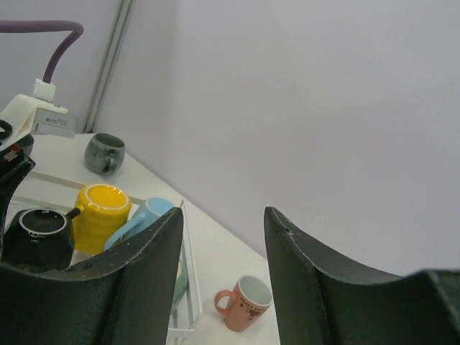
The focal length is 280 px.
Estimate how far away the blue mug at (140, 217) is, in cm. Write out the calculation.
Physical span: about 12.0 cm
Edges: (103, 247), (165, 199)
Span in pixels = sqrt((165 - 103)^2 + (247 - 199)^2) = 78 px
Depth = focal length * physical span / span in pixels = 280 * 12.0 / 78 = 43.1 cm
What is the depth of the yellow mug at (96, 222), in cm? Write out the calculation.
Physical span: about 11.2 cm
Edges: (84, 252), (111, 185)
Span in pixels = sqrt((111 - 84)^2 + (252 - 185)^2) = 72 px
Depth = focal length * physical span / span in pixels = 280 * 11.2 / 72 = 43.6 cm
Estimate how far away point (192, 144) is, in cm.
80.9
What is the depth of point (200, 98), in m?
0.776
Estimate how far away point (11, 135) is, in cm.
24.0
